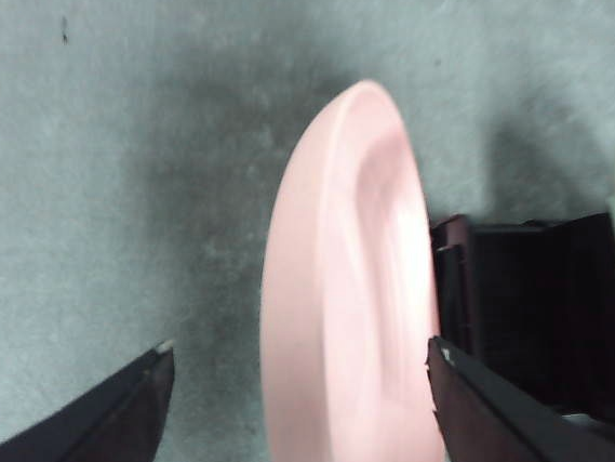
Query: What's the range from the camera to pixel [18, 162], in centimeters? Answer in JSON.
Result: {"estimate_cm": 27.4}
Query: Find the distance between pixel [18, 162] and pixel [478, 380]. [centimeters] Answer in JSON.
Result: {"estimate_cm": 27.1}
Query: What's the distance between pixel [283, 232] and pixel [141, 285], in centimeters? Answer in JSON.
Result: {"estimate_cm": 15.3}
